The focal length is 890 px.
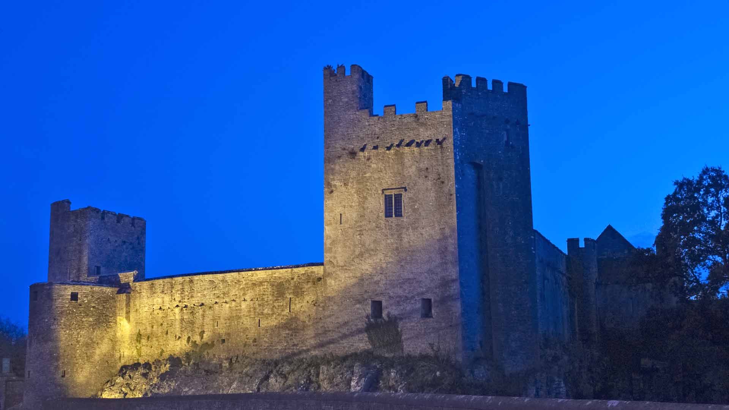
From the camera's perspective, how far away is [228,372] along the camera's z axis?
3359 centimetres

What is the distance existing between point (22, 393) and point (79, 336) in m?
6.75

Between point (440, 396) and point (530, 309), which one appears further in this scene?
point (530, 309)

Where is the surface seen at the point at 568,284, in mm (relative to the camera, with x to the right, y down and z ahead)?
(8642, 3391, 37938)

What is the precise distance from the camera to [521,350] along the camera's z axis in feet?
99.9

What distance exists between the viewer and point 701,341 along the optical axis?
3275 centimetres

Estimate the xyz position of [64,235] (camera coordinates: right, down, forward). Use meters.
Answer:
(-14.87, 1.50, 44.31)

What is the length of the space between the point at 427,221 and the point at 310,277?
16.5ft

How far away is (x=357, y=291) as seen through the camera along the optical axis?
31.4 metres

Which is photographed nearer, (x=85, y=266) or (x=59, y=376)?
(x=59, y=376)

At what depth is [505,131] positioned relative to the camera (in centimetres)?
3203

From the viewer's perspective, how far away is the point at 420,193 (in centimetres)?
3088

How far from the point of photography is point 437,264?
3022 cm

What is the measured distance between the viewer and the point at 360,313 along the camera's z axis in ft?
102

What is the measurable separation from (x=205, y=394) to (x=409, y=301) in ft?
24.7

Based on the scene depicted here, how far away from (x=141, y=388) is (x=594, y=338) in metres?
18.9

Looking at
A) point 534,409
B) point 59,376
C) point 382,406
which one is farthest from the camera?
point 59,376

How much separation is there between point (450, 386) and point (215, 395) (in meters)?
7.61

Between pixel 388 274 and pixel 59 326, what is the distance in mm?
14024

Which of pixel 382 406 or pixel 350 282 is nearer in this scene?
pixel 382 406

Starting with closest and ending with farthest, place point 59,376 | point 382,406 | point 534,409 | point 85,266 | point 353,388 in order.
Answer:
point 534,409, point 382,406, point 353,388, point 59,376, point 85,266

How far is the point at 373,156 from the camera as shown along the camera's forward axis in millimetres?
31906

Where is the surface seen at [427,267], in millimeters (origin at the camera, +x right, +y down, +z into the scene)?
(2132, 2132, 30344)
